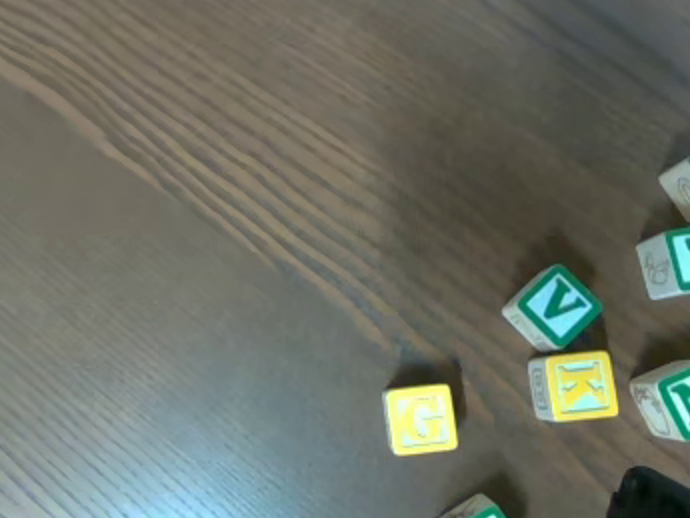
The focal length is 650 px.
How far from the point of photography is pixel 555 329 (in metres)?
0.316

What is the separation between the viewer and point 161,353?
341 millimetres

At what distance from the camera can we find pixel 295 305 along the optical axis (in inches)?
13.65

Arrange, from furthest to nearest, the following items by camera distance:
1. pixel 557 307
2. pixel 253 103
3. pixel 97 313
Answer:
pixel 253 103
pixel 97 313
pixel 557 307

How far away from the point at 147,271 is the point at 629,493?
0.297 metres

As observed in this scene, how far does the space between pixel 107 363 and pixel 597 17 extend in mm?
333

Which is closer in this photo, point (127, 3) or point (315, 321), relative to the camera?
point (315, 321)

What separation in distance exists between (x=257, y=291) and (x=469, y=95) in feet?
0.526

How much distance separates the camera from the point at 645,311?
0.349 meters

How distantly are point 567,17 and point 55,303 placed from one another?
1.077ft

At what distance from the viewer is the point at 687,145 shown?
14.42 inches

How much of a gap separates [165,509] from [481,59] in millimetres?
299

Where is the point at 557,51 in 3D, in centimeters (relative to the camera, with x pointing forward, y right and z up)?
(37.6, 11.7, 11.6)

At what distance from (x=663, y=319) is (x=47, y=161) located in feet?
1.135

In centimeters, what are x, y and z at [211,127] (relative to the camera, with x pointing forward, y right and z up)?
(36.6, -7.7, 7.5)

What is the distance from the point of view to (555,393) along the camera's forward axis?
31.1cm

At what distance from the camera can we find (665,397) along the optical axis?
0.312 m

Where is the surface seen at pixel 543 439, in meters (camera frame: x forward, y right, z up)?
(0.336, 0.100, -0.092)

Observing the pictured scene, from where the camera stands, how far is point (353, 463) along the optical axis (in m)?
0.332

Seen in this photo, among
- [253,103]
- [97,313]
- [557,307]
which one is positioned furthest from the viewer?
[253,103]

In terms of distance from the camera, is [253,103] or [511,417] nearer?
[511,417]

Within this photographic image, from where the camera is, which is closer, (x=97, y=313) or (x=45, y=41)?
(x=97, y=313)

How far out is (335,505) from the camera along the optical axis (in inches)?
12.89
